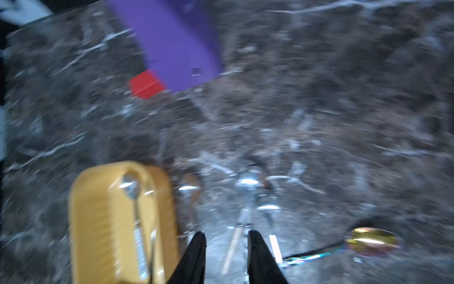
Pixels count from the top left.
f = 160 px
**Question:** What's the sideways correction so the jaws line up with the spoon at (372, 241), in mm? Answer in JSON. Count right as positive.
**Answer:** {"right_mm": 188}

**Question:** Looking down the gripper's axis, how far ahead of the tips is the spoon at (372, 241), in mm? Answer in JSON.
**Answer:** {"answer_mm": 69}

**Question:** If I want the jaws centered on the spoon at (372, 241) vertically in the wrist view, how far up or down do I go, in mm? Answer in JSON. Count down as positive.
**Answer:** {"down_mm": 104}

